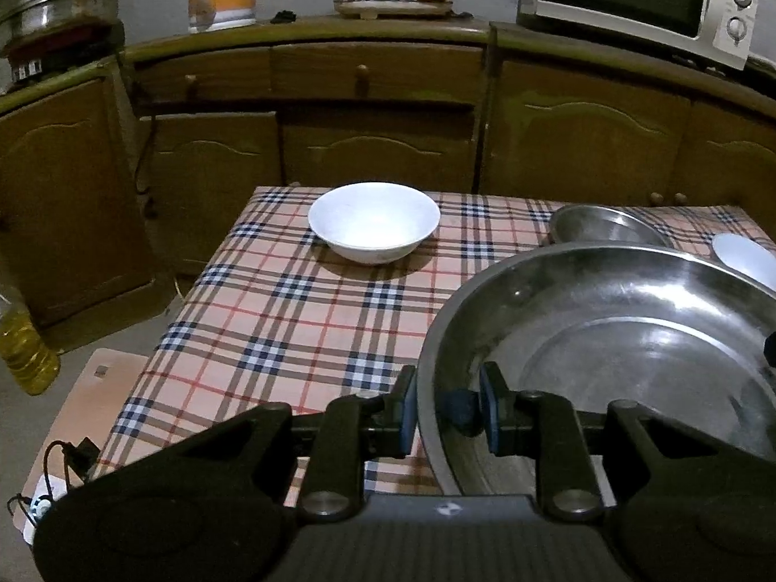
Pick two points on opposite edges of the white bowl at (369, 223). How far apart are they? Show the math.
Real size ≈ 14.7 cm
Opposite edges: (309, 223), (438, 223)
Size in pixels = 438 - 309 = 129 px
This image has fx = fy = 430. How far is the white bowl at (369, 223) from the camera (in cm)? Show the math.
Distance from the camera = focal length × real size / size in pixels = 430 × 14.7 / 129 = 49.0 cm
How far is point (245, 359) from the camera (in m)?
0.35
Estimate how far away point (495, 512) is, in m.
0.06
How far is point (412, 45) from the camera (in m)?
0.62
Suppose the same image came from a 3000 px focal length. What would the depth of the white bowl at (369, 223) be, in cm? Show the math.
Distance from the camera = focal length × real size / size in pixels = 3000 × 14.7 / 129 = 341.9 cm
